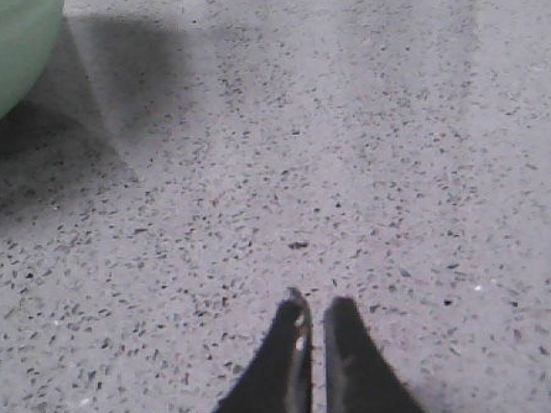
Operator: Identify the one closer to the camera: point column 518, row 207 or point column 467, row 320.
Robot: Point column 467, row 320 is nearer the lens.
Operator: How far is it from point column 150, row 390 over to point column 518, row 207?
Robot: I get 4.9 in.
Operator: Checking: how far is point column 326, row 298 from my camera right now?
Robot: Close to 6.9 in.
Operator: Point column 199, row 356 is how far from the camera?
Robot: Its depth is about 6.5 in.
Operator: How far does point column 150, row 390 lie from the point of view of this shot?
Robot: About 6.3 in.
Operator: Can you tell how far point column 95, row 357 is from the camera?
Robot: I'd estimate 6.7 in.
